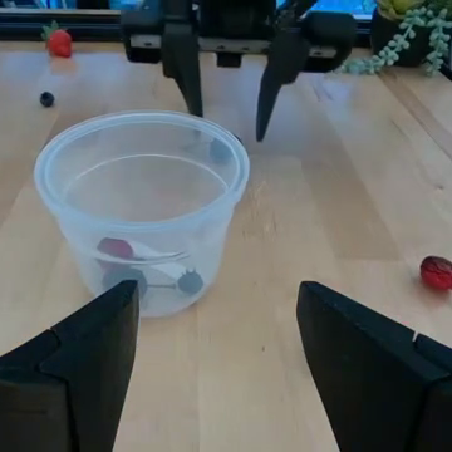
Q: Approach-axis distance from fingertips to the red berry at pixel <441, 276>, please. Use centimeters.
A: 12.7 cm
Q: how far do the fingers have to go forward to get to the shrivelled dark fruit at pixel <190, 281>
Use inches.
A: 3.9 in
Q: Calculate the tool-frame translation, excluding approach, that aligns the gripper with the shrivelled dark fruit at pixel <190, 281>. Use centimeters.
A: left 0.7 cm, down 4.5 cm
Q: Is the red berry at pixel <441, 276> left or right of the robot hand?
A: right
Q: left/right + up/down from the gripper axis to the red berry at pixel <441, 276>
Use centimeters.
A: right 14.7 cm, down 5.6 cm
